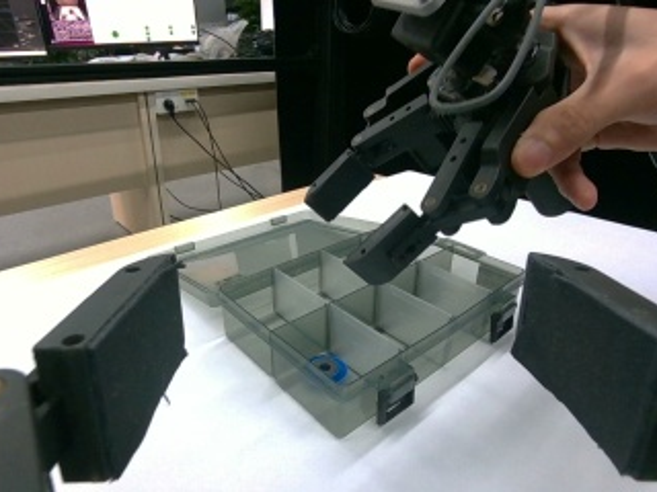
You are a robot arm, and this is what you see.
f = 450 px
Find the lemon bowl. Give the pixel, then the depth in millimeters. I don't see the lemon bowl anywhere in the frame.
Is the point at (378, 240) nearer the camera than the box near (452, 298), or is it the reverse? the point at (378, 240)
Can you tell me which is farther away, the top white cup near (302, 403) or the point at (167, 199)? This photo doesn't show any top white cup.
